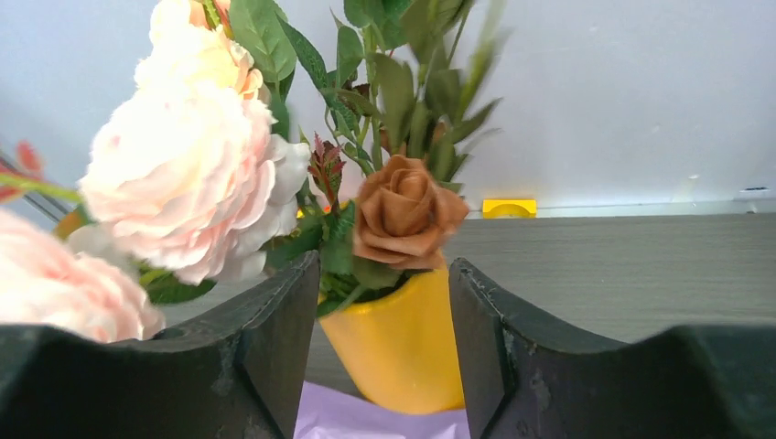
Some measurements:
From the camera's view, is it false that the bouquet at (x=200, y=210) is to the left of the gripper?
No
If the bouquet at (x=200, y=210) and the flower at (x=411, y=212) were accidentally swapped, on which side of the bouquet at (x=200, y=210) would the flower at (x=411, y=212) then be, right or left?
Left
